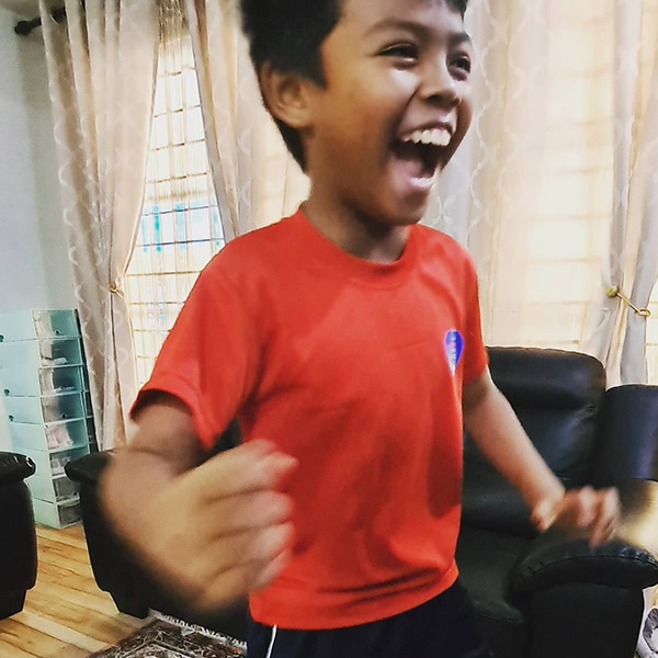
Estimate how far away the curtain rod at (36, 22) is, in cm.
280.7
